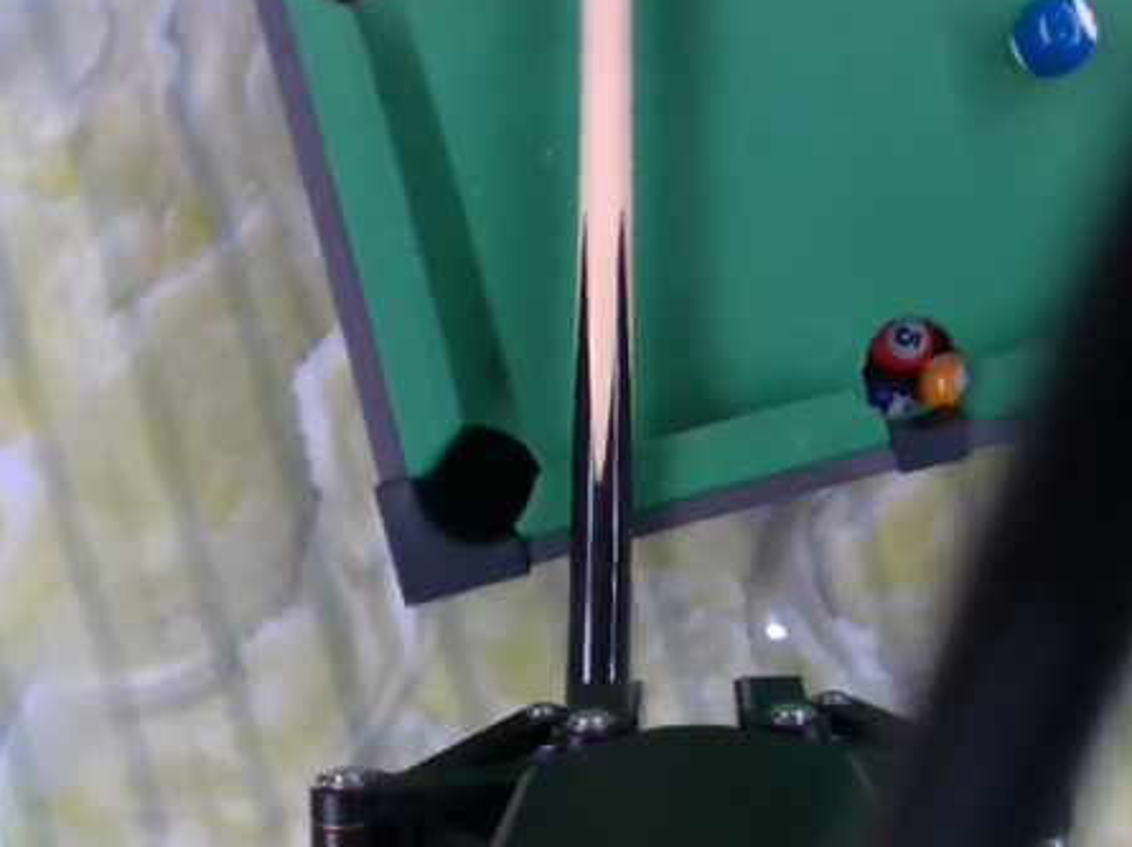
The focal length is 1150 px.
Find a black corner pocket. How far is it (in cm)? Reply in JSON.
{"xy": [476, 487], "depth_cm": 36.7}
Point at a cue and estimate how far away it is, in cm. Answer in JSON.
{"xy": [601, 443], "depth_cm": 34.1}
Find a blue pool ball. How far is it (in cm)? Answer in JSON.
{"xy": [1054, 34], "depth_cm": 35.5}
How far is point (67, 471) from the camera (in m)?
0.417
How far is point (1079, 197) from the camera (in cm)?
38.1
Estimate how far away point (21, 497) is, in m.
0.417
